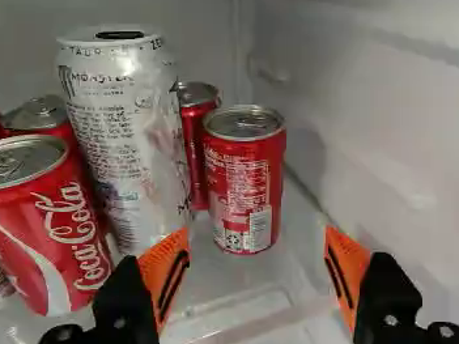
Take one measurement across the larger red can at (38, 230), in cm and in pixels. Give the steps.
Actual size: about 11.0 cm
Endpoints: (0, 140), (73, 310)
Apparent size = sqrt((73 - 0)^2 + (310 - 140)^2) = 185 px
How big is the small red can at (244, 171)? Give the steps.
Actual size: about 11.2 cm
Endpoints: (244, 105), (244, 254)
Apparent size = 254 - 105 = 149 px
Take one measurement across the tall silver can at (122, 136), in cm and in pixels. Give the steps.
Actual size: about 6.0 cm
Endpoints: (81, 148), (179, 122)
Apparent size = sqrt((179 - 81)^2 + (148 - 122)^2) = 101 px
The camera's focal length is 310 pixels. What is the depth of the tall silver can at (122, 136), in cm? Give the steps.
Depth = focal length * actual size / apparent size = 310 * 6.0 / 101 = 18.4 cm
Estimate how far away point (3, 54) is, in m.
0.297
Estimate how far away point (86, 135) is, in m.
0.179
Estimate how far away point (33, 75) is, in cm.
31.5
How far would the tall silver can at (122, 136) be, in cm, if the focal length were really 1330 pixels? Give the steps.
Depth = focal length * actual size / apparent size = 1330 * 6.0 / 101 = 79.0 cm
